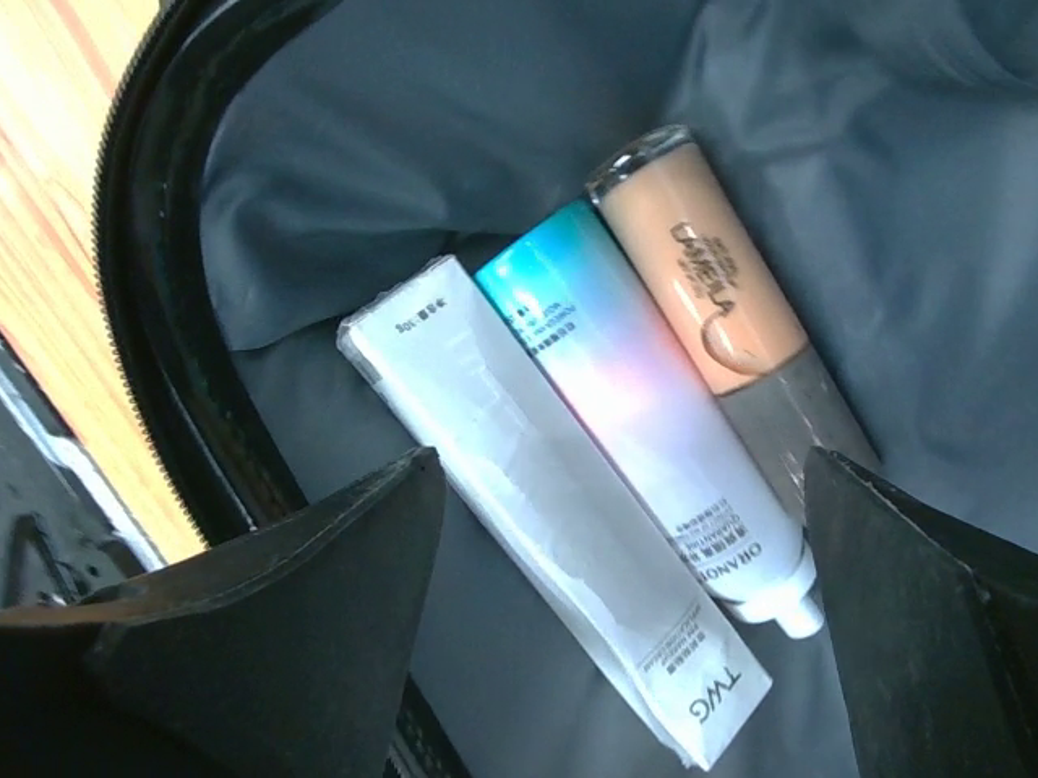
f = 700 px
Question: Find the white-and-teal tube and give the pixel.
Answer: (639, 438)

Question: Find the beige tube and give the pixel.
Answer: (704, 292)

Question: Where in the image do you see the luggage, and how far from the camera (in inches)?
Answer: (980, 292), 7.5 inches

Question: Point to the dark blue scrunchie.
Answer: not in view

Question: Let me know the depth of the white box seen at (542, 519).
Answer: roughly 7.4 inches

